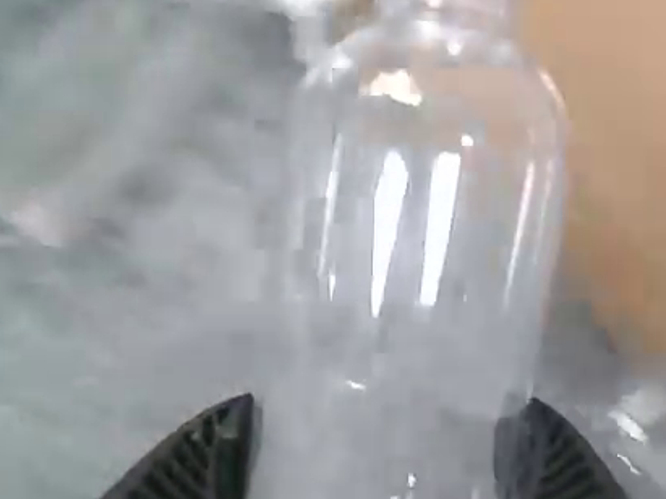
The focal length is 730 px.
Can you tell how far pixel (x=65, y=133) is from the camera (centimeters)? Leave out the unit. 24.0
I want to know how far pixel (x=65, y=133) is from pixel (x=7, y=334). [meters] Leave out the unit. 0.067
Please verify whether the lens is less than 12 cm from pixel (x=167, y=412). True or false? false
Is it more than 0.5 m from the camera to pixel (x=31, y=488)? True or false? false
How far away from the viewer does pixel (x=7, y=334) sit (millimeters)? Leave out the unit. 242
